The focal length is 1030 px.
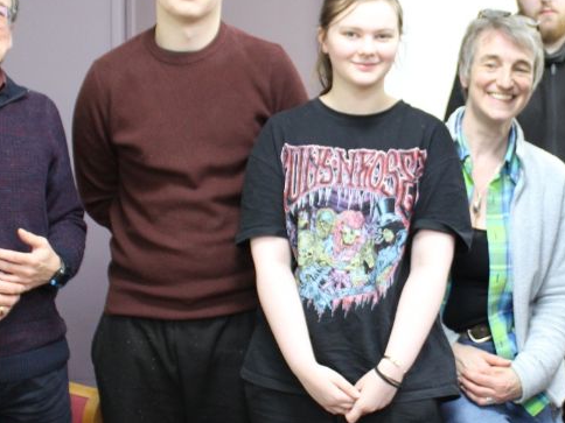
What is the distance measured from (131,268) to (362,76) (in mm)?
600

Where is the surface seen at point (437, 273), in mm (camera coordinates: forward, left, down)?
(1940, -293, 118)

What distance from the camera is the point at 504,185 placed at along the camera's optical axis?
214 cm

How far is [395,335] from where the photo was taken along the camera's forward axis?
192 centimetres

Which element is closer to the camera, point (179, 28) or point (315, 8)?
point (179, 28)

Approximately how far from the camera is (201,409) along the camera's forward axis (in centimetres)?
213

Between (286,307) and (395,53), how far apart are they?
0.54m

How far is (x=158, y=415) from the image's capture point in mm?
2138

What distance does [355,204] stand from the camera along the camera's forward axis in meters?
1.95

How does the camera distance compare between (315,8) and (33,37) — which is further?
(315,8)

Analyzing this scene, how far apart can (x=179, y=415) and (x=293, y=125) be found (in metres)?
0.64

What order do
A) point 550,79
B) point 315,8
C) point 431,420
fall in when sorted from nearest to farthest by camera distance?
point 431,420
point 550,79
point 315,8

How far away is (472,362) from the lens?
208 cm

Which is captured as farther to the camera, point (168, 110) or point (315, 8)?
point (315, 8)

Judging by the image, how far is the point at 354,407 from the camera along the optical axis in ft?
6.20

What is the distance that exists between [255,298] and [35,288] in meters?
0.42

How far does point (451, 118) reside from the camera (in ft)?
7.53

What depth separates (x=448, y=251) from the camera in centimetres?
196

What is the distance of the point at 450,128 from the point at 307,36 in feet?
5.11

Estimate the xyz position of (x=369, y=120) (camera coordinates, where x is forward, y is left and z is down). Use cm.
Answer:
(200, -17, -18)

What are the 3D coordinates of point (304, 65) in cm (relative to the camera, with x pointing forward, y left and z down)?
(373, -8, -52)

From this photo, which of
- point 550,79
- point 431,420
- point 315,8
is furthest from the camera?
point 315,8

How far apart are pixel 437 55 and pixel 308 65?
1.54 feet
